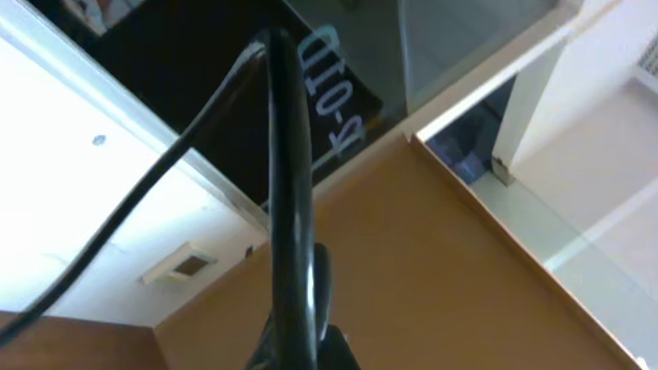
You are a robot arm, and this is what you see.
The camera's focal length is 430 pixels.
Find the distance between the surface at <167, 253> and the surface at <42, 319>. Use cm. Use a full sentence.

Measured in 3D, the distance from the surface at <167, 253> to the surface at <42, 319> is 24 cm.

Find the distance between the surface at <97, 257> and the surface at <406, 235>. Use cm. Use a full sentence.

Measured in 3D, the distance from the surface at <97, 257> to the surface at <406, 235> is 62 cm.

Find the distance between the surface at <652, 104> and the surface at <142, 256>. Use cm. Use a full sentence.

Measured in 3D, the distance from the surface at <652, 104> to the surface at <142, 256> is 226 cm.

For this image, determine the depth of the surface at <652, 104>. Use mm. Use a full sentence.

From where the picture was taken, the surface at <652, 104> is about 2006 mm away.

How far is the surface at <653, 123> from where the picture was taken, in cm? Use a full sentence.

The surface at <653, 123> lies at roughly 197 cm from the camera.

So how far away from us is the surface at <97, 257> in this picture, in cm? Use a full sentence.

The camera is separated from the surface at <97, 257> by 70 cm.

